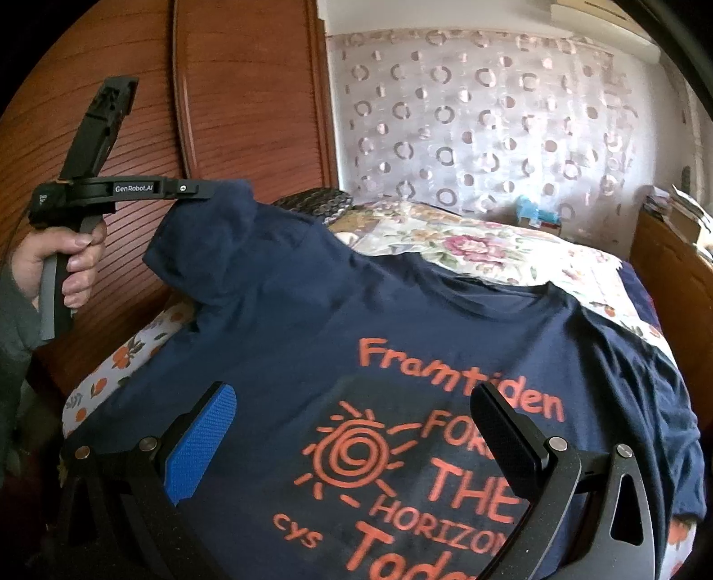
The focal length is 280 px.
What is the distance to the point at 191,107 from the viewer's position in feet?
1.902

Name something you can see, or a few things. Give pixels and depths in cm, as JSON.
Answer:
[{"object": "wooden wardrobe", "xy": [243, 97], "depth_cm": 72.2}, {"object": "curtain", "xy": [490, 124], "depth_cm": 140.5}, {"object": "navy T-shirt", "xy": [355, 313], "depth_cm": 29.5}, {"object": "bed", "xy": [468, 241], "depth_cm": 102.7}]

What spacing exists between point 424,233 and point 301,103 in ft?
2.445

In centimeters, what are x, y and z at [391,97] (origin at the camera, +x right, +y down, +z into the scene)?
(24.1, -134.3, 162.4)

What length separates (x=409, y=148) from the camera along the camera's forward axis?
5.817 feet

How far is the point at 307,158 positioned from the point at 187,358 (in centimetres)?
104.6

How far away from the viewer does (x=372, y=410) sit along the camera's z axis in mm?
199

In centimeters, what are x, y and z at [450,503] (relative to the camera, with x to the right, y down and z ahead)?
(5.8, 13.0, 12.9)

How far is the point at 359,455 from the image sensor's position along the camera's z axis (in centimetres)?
16.7

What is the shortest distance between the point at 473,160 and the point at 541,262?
1049 millimetres

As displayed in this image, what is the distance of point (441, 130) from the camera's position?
5.211ft

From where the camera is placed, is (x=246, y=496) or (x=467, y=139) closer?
(x=246, y=496)

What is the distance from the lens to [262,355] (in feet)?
0.833

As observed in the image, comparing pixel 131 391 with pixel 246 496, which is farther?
pixel 131 391

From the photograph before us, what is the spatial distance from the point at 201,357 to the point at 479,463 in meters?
0.271

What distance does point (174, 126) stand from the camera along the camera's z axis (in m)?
0.580

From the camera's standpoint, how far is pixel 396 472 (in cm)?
15.4

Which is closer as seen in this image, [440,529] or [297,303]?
[440,529]
